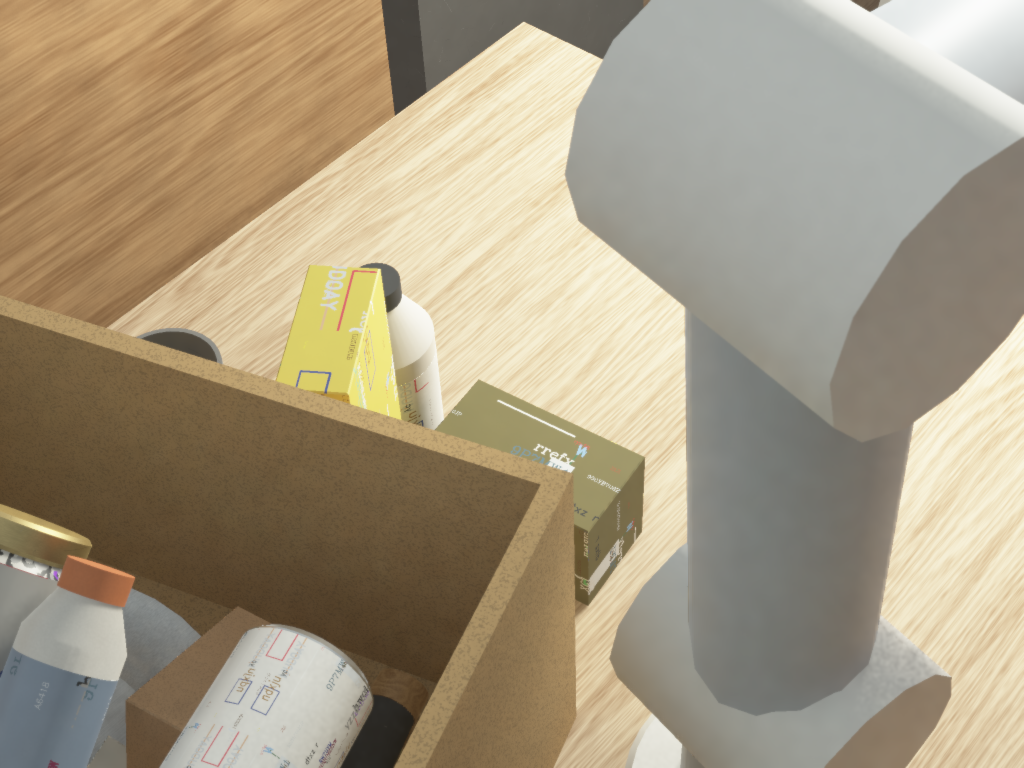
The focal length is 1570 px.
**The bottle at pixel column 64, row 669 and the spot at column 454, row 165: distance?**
0.626 m

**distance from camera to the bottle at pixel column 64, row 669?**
0.646 m

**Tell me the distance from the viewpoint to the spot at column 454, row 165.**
1.187 m

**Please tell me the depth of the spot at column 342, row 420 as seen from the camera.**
0.734 m

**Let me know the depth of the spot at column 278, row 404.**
0.745 m

